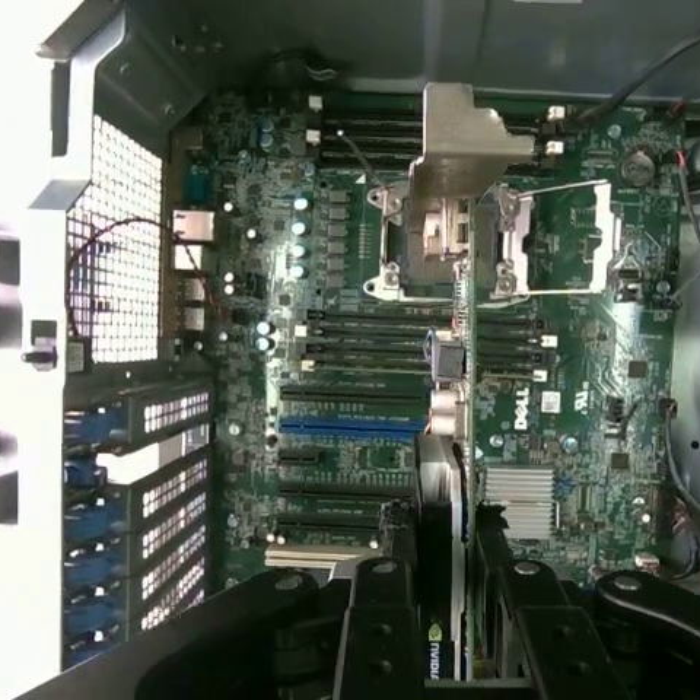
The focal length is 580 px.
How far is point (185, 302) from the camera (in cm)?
34.5
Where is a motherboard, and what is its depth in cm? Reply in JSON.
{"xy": [334, 349], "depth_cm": 35.5}
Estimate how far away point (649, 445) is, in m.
0.359
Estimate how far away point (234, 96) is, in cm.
35.5
